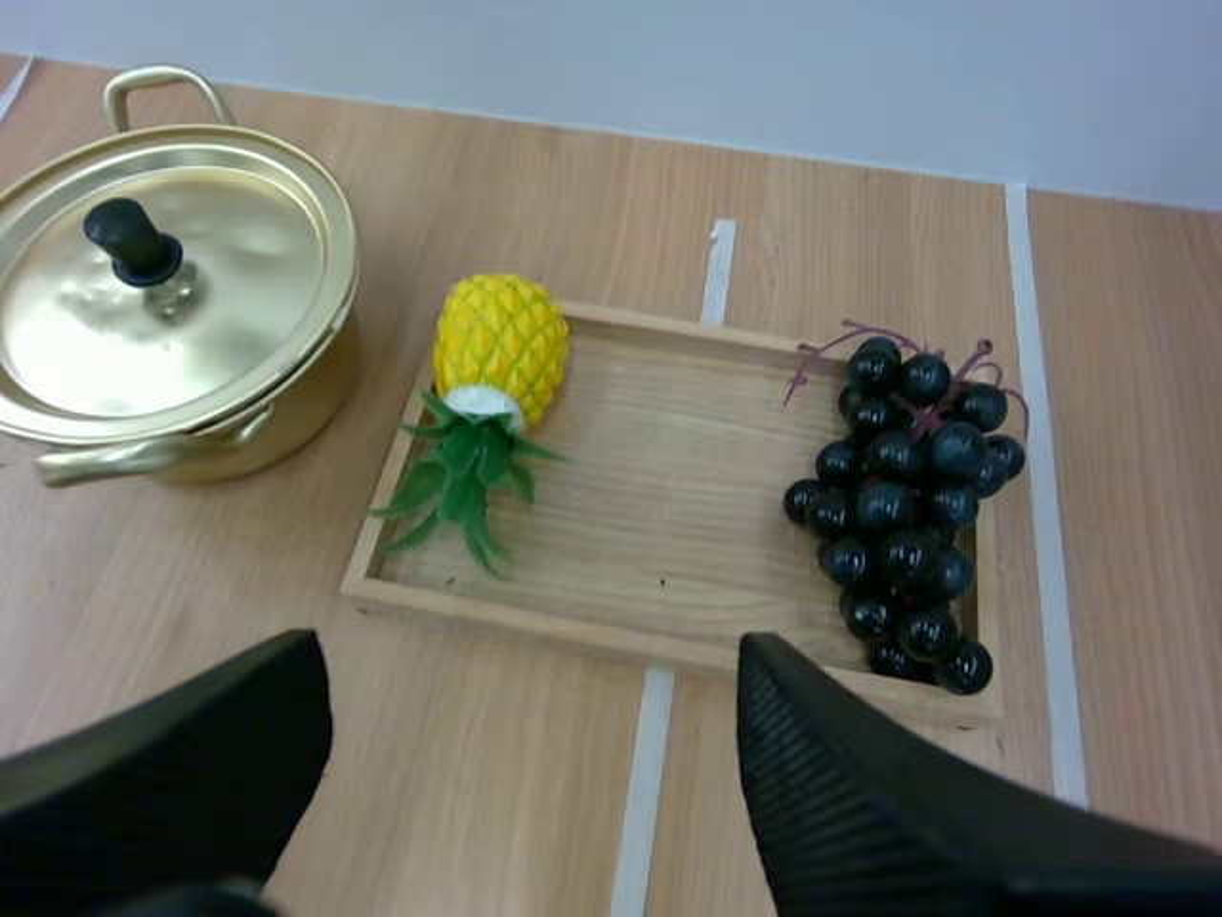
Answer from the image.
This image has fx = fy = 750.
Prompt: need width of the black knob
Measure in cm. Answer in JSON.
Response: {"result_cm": 2.1}

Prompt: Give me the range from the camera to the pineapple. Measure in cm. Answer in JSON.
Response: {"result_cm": 30.4}

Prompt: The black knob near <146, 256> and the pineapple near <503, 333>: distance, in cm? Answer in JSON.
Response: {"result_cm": 14.4}

